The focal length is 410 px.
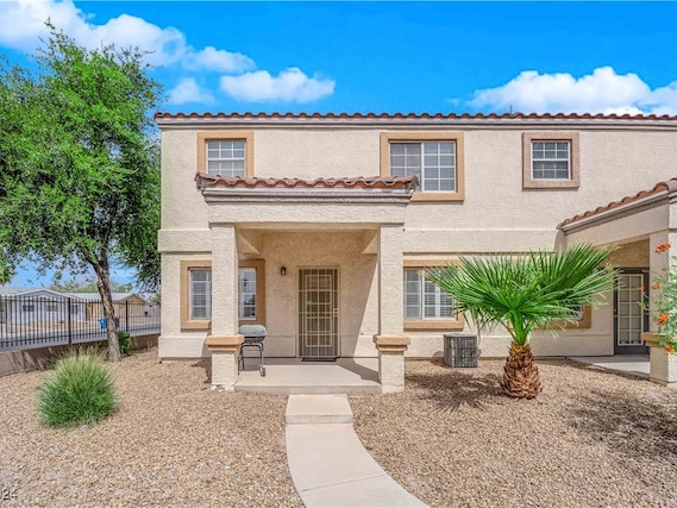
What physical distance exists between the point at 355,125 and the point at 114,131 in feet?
22.6

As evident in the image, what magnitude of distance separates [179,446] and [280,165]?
27.1ft

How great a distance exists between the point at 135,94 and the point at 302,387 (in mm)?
10494

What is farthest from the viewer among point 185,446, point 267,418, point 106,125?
point 106,125

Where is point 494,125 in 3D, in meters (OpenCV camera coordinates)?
(4.54, -3.75, 11.93)

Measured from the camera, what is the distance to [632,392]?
8.20m

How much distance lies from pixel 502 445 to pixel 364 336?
6.08 meters

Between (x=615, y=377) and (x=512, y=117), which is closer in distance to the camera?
(x=615, y=377)

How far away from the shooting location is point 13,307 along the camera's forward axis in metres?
11.5

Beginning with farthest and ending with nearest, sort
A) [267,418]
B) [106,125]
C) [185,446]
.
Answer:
[106,125]
[267,418]
[185,446]

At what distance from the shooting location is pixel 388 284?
8.00 metres

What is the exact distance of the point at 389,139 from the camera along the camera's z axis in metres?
11.9

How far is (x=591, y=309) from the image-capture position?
11863mm

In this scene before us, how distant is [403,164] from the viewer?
11985 mm

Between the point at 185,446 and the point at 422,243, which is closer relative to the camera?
the point at 185,446

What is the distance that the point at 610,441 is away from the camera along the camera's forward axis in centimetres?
577

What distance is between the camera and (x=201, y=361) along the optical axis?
37.6 feet

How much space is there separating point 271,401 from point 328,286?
4738 mm

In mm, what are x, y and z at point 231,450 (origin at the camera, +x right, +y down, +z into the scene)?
(-1424, 2606, 5368)

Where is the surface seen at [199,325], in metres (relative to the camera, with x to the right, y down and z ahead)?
(-3.99, 2.04, 11.55)

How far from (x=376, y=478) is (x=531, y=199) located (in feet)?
32.3

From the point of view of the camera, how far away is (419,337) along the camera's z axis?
454 inches
